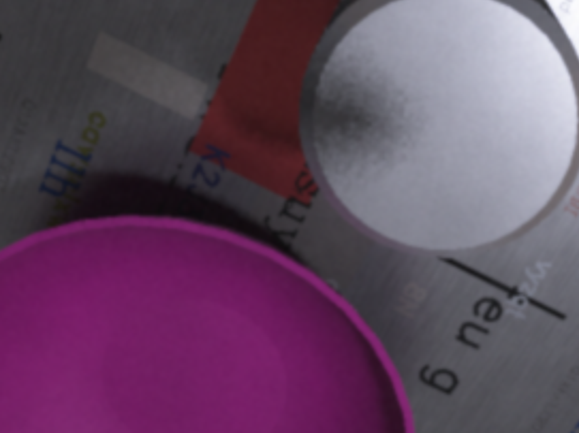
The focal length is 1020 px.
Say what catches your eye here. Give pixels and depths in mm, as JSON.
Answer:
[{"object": "bowl", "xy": [163, 429], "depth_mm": 424}, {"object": "can", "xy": [445, 99], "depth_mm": 253}]

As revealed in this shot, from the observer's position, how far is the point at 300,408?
41.1cm

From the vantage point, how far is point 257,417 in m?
0.417

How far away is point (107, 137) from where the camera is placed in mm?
386

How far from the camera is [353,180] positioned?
0.263 meters
